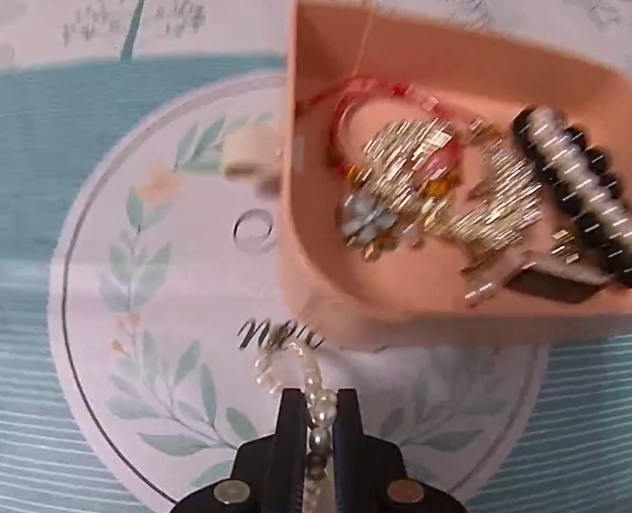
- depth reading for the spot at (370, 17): 17.5cm
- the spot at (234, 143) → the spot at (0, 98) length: 15.1cm
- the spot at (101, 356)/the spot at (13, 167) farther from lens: The spot at (13, 167)
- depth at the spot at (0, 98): 19.3cm
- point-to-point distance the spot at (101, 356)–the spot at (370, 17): 17.3cm
